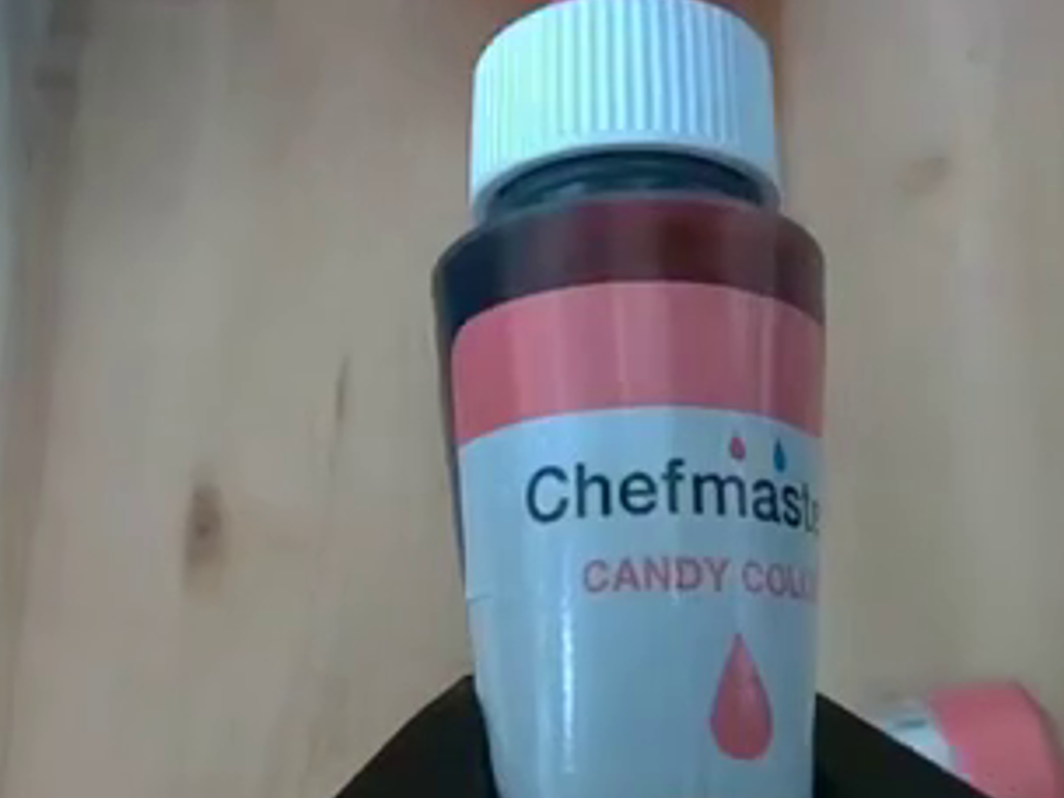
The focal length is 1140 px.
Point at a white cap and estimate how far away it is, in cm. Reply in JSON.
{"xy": [628, 68], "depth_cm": 8.3}
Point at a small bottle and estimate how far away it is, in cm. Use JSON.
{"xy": [635, 274], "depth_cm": 7.8}
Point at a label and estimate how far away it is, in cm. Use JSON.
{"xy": [635, 386], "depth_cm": 7.7}
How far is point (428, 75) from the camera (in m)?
0.265
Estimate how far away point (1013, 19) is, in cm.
27.1
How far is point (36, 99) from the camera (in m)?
0.263
